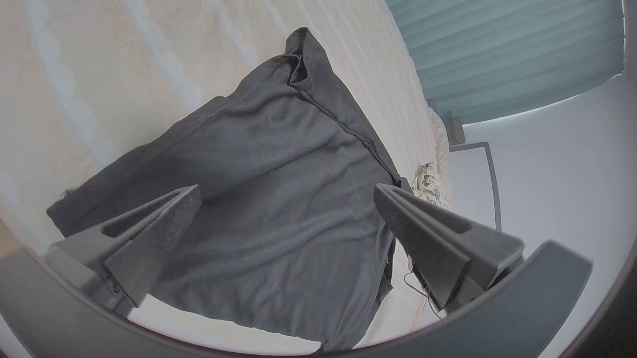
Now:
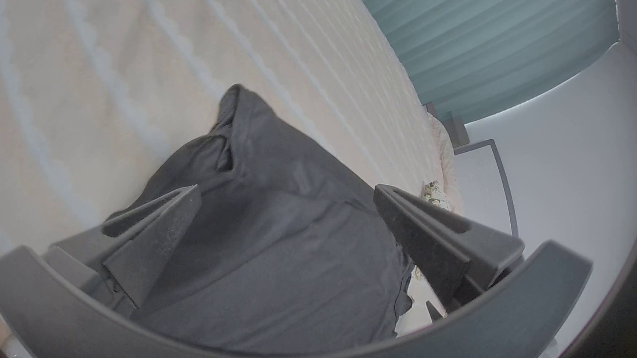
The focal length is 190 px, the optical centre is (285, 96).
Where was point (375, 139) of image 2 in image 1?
[385, 107]
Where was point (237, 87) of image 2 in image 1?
[302, 29]
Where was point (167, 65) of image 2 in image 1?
[253, 5]
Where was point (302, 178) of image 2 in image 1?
[338, 111]
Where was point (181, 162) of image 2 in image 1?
[267, 72]
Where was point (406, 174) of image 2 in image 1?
[407, 148]
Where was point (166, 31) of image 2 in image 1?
out of view
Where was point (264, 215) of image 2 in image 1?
[315, 128]
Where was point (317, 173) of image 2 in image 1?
[348, 111]
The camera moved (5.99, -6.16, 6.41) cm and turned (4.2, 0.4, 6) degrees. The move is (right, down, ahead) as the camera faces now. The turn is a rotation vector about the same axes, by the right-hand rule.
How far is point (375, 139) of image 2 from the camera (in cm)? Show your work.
In image 1: (385, 107)
Lens distortion: too large to triangulate
Estimated depth ≈ 40.1 cm
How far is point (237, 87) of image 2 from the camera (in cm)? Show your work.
In image 1: (302, 29)
Lens distortion: small
With the camera's turn undone = (302, 29) rotated by (-4.2, -0.4, -6) degrees = (294, 43)
Disparity in x = 294 − 237 = 57 px
Pixels from centre = 294 − 285 = 9 px
Depth = (focal length × move right − pixels from centre × move ahead) / disparity = (190 × 5.99 − 9 × 6.41) / 57 = (1138.1 − 57.69) / 57 = 1080.41 / 57 = 19.0 cm
